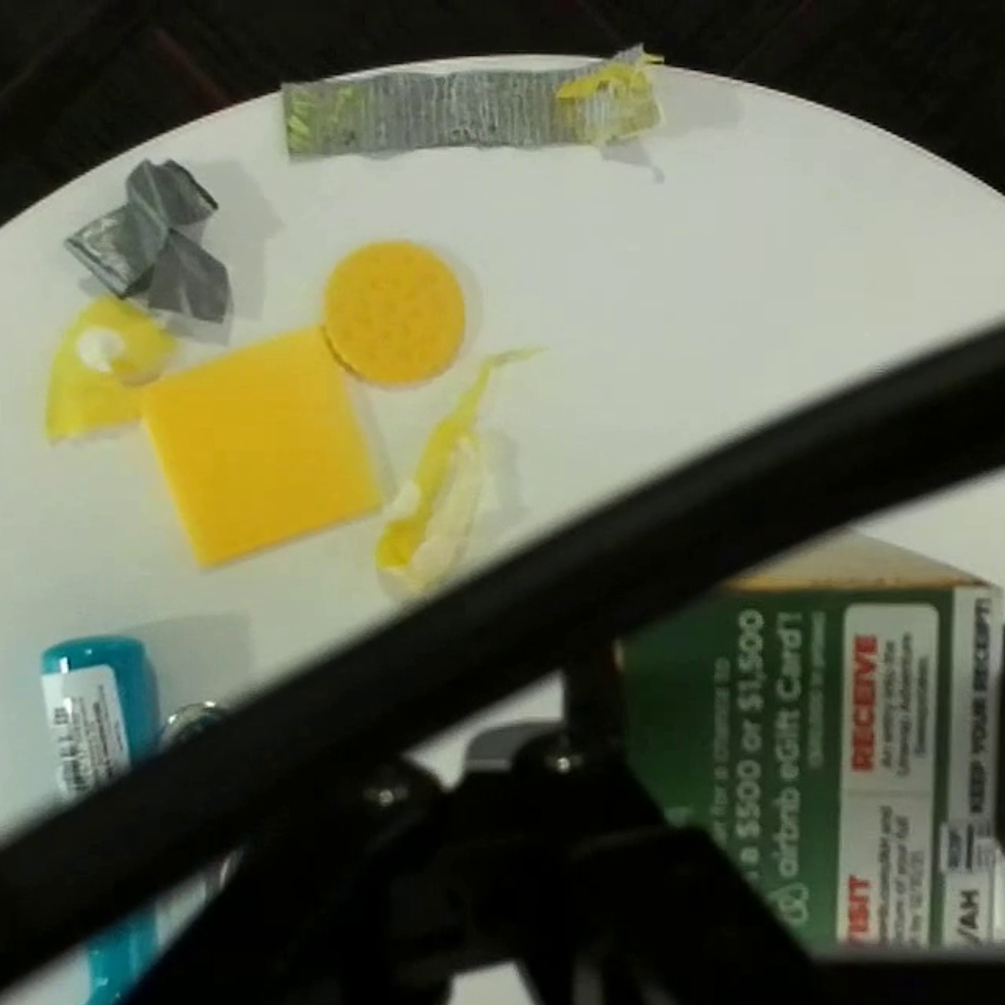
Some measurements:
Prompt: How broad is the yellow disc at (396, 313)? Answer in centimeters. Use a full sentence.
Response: The span of the yellow disc at (396, 313) from edge to edge is 4.7 centimeters.

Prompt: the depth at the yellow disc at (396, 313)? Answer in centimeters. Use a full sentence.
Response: The yellow disc at (396, 313) lies at roughly 38.3 centimeters from the camera.

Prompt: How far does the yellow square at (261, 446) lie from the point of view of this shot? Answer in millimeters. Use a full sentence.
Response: The range from the camera to the yellow square at (261, 446) is 379 millimeters.

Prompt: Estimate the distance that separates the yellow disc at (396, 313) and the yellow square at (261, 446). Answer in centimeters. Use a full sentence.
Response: In the real scene, the yellow disc at (396, 313) and the yellow square at (261, 446) are separated by 6.3 centimeters, point to point.

